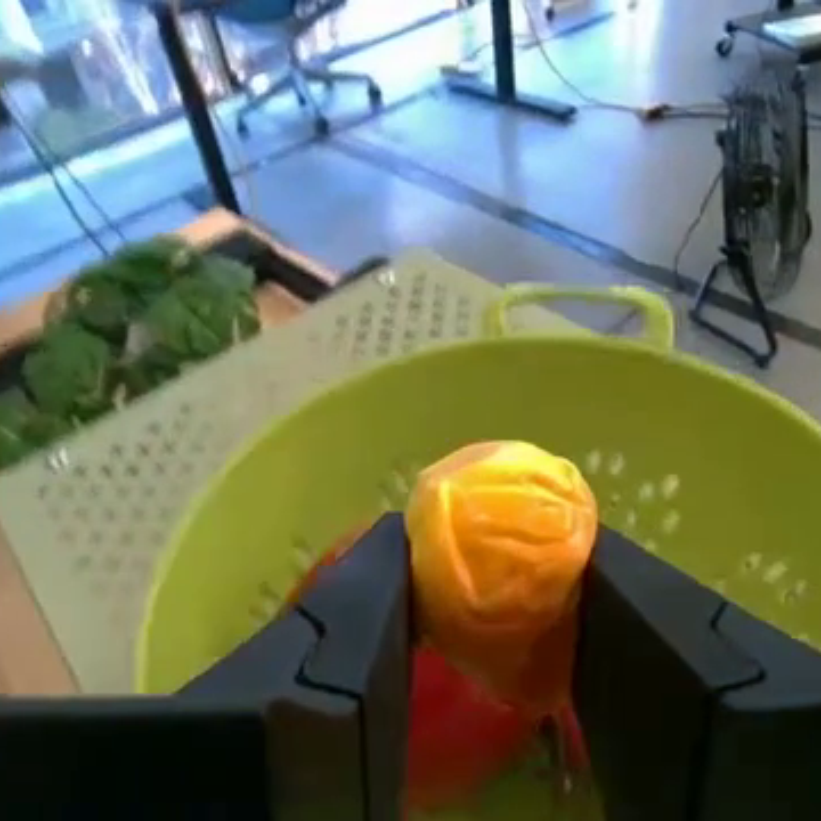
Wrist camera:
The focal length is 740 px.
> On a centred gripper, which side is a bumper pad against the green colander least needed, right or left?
left
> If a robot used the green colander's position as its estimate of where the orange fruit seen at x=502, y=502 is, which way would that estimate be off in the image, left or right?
right
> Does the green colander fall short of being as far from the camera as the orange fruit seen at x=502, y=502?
no
